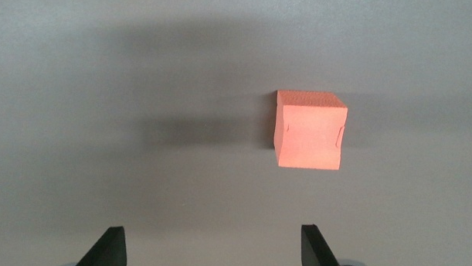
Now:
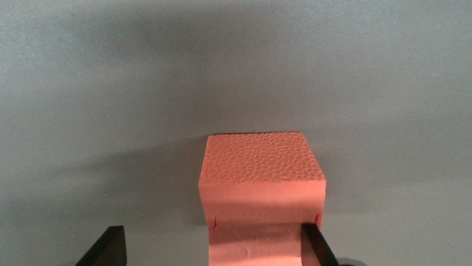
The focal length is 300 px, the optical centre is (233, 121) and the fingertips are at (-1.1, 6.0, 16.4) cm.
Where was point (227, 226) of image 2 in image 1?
[294, 130]
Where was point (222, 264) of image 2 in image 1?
[289, 153]
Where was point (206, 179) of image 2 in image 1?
[285, 104]
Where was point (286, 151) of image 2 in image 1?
[325, 98]
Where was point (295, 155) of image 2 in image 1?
[330, 99]
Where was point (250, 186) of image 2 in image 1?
[309, 108]
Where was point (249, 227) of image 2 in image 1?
[306, 131]
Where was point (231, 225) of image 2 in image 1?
[296, 129]
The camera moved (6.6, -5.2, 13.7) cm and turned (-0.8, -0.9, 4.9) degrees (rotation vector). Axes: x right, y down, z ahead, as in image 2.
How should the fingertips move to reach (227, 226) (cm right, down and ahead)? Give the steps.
Same point in image 1: (294, 130)
Lens distortion: small
With the camera's turn undone = (294, 130) rotated by (0.8, 0.9, -4.9) degrees = (299, 120)
Parallax in y = 120 - 226 = -106 px
Pixels from centre = 120 - 121 = -1 px
Depth = (focal length * move down - pixels from centre * move ahead) / parallax = (300 * (-5.2) - (-1) * 13.7) / (-106) = (-1560 - (-13.7)) / (-106) = -1546.3 / (-106) = 14.6 cm
Right of the camera = (x - centre x) * depth / focal length = (227 - 233) * 14.6 / 300 = -0.3 cm
Down from the camera = (y - centre y) * depth / focal length = (226 - 121) * 14.6 / 300 = 5.1 cm
From the fingertips = (right, down, depth) - fingertips = (-0.3, 5.1, 14.6) - (-1.1, 6.0, 16.4) = (0.8, -0.9, -1.8) cm
Would the fingertips close on that exact spot? maybe
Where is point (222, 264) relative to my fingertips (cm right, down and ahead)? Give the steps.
Same point in image 1: (289, 153)
Lens distortion: small
With the camera's turn undone = (289, 153) rotated by (0.8, 0.9, -4.9) degrees = (296, 144)
Parallax in y = 144 - 264 = -120 px
Pixels from centre = 144 - 121 = 23 px
Depth = (focal length * move down - pixels from centre * move ahead) / parallax = (300 * (-5.2) - 23 * 13.7) / (-120) = (-1560 - 315.1) / (-120) = -1875.1 / (-120) = 15.6 cm
Right of the camera = (x - centre x) * depth / focal length = (222 - 233) * 15.6 / 300 = -0.6 cm
Down from the camera = (y - centre y) * depth / focal length = (264 - 121) * 15.6 / 300 = 7.4 cm
From the fingertips = (right, down, depth) - fingertips = (-0.6, 7.4, 15.6) - (-1.1, 6.0, 16.4) = (0.5, 1.4, -0.8) cm
Would the fingertips close on that exact spot? maybe
